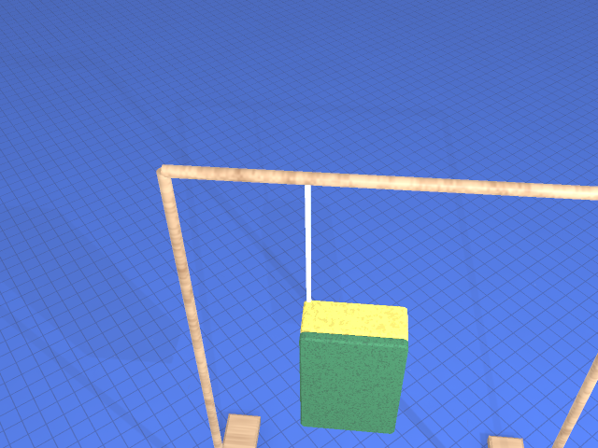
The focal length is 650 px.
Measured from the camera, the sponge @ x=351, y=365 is 360 mm away.
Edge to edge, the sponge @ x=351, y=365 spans 57 mm.
